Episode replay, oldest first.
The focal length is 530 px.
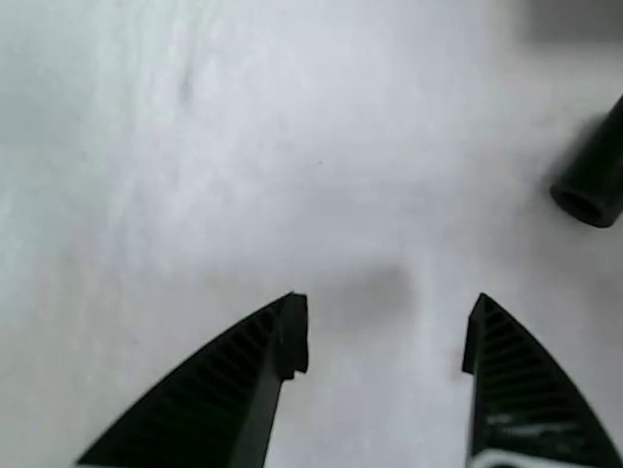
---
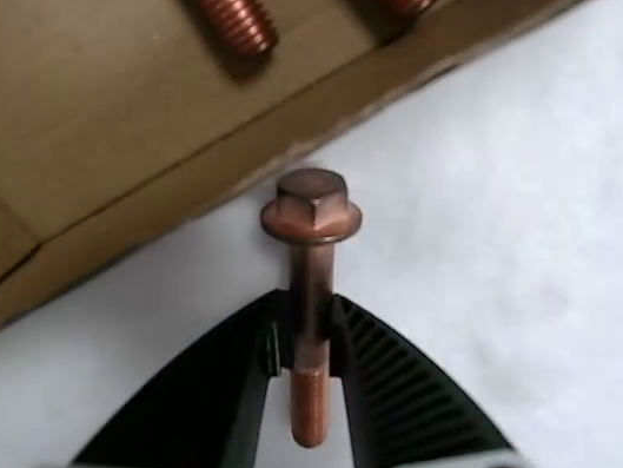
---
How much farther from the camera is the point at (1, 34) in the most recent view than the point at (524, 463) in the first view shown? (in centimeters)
3.0 centimeters
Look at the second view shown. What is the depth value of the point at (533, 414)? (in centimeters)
14.0 centimeters
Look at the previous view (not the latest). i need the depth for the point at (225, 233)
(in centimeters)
15.8 centimeters
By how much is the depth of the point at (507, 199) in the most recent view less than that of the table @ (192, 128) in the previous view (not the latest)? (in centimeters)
5.0 centimeters
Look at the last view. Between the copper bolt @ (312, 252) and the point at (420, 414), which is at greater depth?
the copper bolt @ (312, 252)
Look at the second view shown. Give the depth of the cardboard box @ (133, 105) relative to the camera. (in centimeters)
10.9 centimeters
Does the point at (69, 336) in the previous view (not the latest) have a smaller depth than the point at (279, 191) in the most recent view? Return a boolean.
false
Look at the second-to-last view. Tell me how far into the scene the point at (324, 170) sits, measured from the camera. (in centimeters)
15.8 centimeters
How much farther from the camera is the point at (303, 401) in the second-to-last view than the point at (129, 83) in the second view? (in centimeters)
3.9 centimeters
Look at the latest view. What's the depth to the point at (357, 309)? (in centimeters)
12.1 centimeters
